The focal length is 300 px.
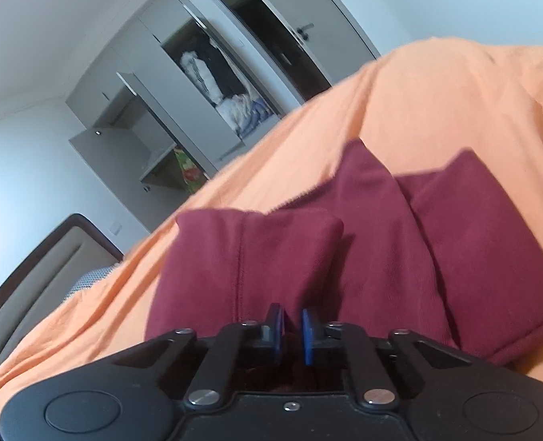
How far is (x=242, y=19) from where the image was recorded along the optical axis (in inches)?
91.36

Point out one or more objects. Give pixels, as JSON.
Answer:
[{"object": "dark red garment", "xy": [389, 244]}]

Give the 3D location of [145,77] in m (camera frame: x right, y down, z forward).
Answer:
(-1.250, -1.414, 2.533)

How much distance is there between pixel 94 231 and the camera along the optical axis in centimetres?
209.3

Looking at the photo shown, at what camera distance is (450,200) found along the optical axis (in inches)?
6.36

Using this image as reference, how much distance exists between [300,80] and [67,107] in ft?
8.550

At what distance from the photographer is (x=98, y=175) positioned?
2673 mm

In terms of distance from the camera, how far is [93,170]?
2.639 metres

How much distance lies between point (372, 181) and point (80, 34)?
3411 millimetres

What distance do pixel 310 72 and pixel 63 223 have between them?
2.597m

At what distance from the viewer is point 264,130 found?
2.694 metres

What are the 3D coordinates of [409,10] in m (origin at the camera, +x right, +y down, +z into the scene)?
(1.045, -1.694, 1.760)

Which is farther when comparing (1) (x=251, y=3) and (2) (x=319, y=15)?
(1) (x=251, y=3)

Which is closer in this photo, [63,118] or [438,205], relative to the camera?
[438,205]

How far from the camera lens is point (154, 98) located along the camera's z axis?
2580 mm

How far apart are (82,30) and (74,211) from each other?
6.130 feet

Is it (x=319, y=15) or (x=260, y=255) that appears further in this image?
(x=319, y=15)

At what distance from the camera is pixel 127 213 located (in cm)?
278.3
